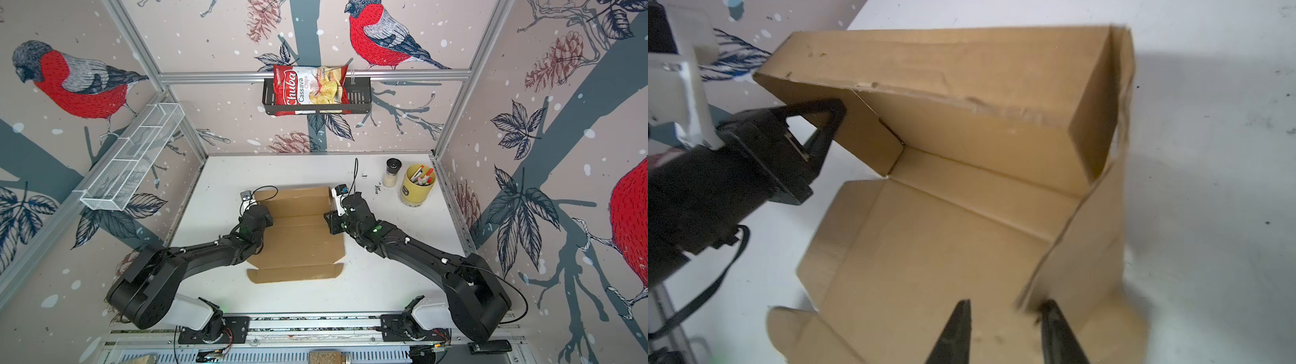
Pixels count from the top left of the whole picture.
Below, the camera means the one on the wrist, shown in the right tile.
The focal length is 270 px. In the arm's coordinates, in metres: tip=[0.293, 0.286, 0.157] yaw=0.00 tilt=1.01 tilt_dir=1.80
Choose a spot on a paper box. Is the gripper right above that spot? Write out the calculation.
Paper box: at (956, 255)
Spot straight below the gripper: (1065, 315)
Error right in the image ≈ -0.099 m
Error up in the image ≈ 0.049 m
Image right, in the arm's axes = (cos(yaw), sin(yaw)) = (cos(0.00), sin(0.00)) = (1.000, 0.000)
Image up, in the arm's axes = (-sin(yaw), cos(yaw)) = (0.000, 1.000)
Move = error right * image right + error up * image up = -0.099 * (1.000, 0.000) + 0.049 * (0.000, 1.000) = (-0.099, 0.049) m
Target = tip + move = (0.293, 0.286) + (-0.099, 0.049) = (0.194, 0.335) m
Distance to move = sqrt((-0.099)^2 + 0.049^2) = 0.110 m
Lined up (within 0.02 m)? 0.110 >= 0.02, so no
